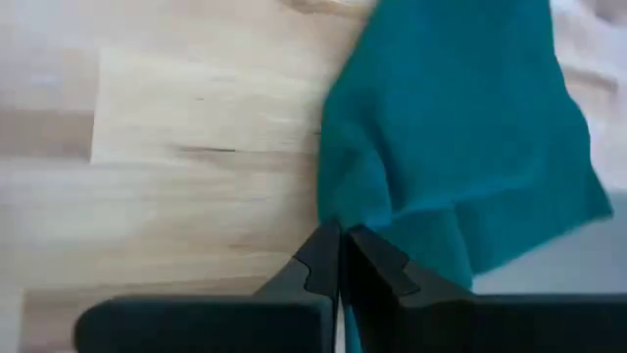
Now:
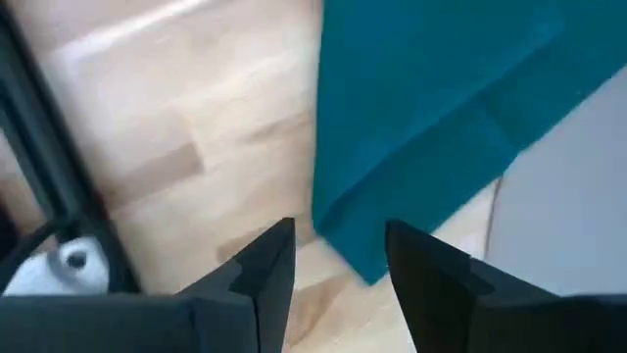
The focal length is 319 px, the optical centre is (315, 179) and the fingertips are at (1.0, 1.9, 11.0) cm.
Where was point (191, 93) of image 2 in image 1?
[128, 53]
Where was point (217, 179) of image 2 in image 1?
[103, 182]
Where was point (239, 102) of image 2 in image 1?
[189, 99]
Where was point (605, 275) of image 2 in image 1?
out of view
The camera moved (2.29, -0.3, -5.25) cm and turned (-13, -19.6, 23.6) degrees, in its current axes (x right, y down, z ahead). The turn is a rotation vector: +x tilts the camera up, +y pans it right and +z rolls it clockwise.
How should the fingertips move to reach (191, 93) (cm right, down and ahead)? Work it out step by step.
In image 1: (128, 53)
Lens distortion: small
Corrected for the turn = (128, 53) rotated by (13, 19.6, -23.6) degrees = (198, 52)
Parallax in y = 52 - 93 = -41 px
Pixels from centre = 52 - 179 = -127 px
Depth = (focal length * move down - pixels from centre * move ahead) / parallax = (319 * (-0.3) - (-127) * (-5.25)) / (-41) = (-95.7 - 666.75) / (-41) = -762.45 / (-41) = 18.6 cm
Right of the camera = (x - centre x) * depth / focal length = (191 - 315) * 18.6 / 319 = -7.2 cm
Down from the camera = (y - centre y) * depth / focal length = (93 - 179) * 18.6 / 319 = -5.0 cm
Offset = (right, down, depth) - fingertips = (-7.2, -5.0, 18.6) - (1.0, 1.9, 11.0) = (-8.2, -6.9, 7.6) cm
Between the fingers? no
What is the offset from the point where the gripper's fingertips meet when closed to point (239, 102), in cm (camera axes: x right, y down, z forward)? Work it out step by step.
In image 1: (189, 99)
Lens distortion: small
Corrected for the turn = (189, 99) rotated by (13, 19.6, -23.6) degrees = (262, 65)
Parallax in y = 65 - 102 = -37 px
Pixels from centre = 65 - 179 = -114 px
Depth = (focal length * move down - pixels from centre * move ahead) / parallax = (319 * (-0.3) - (-114) * (-5.25)) / (-37) = (-95.7 - 598.5) / (-37) = -694.2 / (-37) = 18.8 cm
Right of the camera = (x - centre x) * depth / focal length = (239 - 315) * 18.8 / 319 = -4.5 cm
Down from the camera = (y - centre y) * depth / focal length = (102 - 179) * 18.8 / 319 = -4.5 cm
Offset = (right, down, depth) - fingertips = (-4.5, -4.5, 18.8) - (1.0, 1.9, 11.0) = (-5.5, -6.4, 7.8) cm
Between the fingers? no
